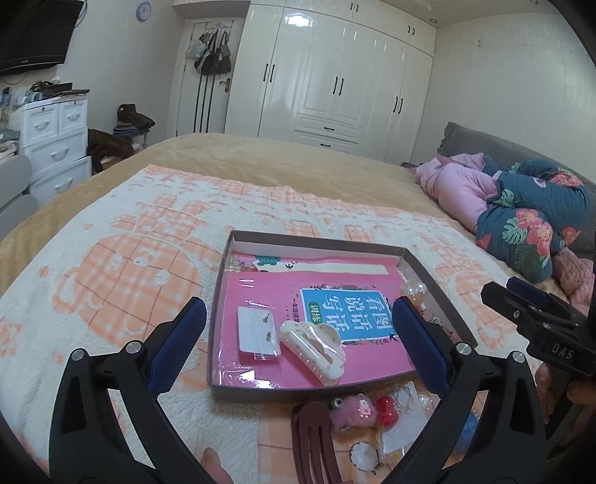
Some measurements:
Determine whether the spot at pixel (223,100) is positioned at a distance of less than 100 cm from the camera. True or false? false
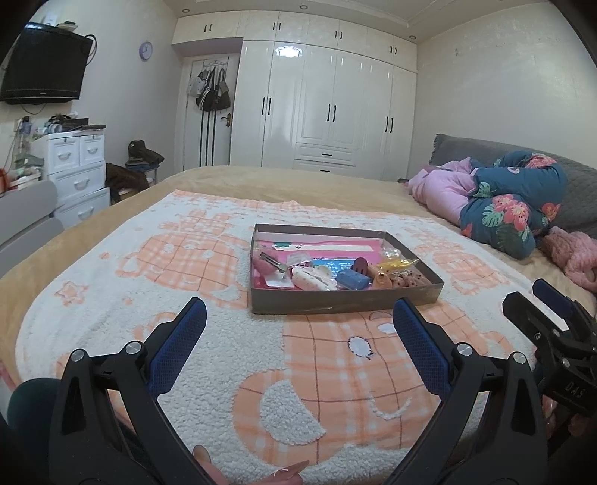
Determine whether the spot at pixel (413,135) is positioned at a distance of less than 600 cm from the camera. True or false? true
